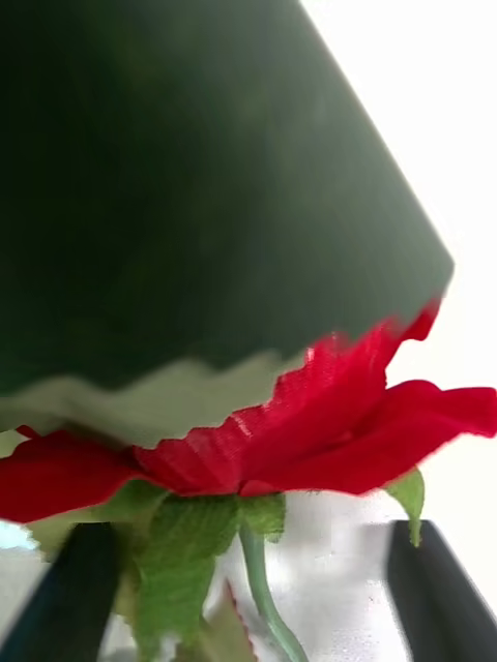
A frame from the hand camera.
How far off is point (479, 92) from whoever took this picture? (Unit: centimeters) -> 10.7 centimeters.
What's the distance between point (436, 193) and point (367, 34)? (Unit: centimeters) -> 5.0 centimeters.
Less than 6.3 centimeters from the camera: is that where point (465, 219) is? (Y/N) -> N.
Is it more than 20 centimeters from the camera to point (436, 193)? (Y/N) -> N.
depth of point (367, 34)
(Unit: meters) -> 0.112 meters.
